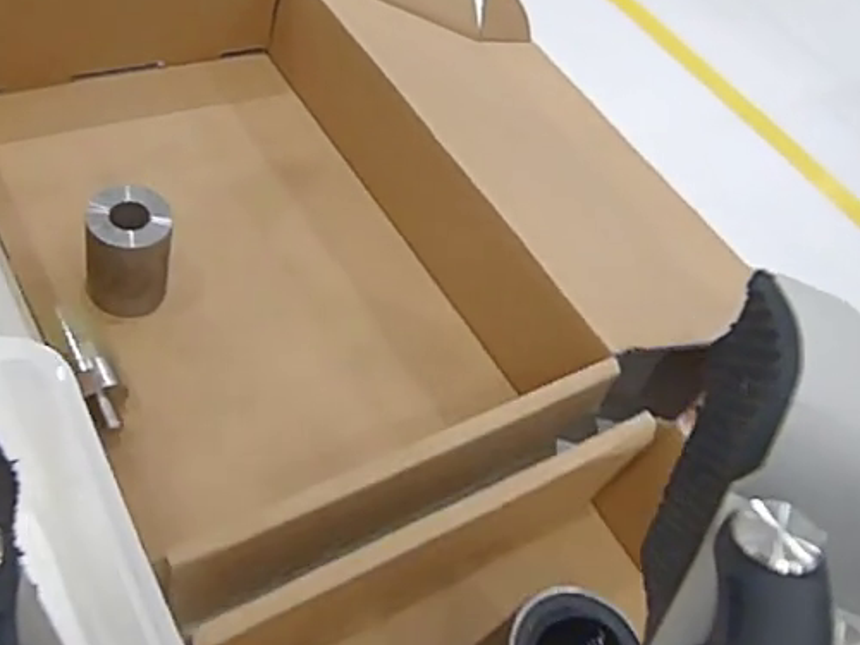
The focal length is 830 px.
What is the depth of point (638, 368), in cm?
36.9
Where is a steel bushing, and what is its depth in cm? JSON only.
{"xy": [129, 245], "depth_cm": 35.4}
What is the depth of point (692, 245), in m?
0.555
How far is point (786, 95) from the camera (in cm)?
203.8
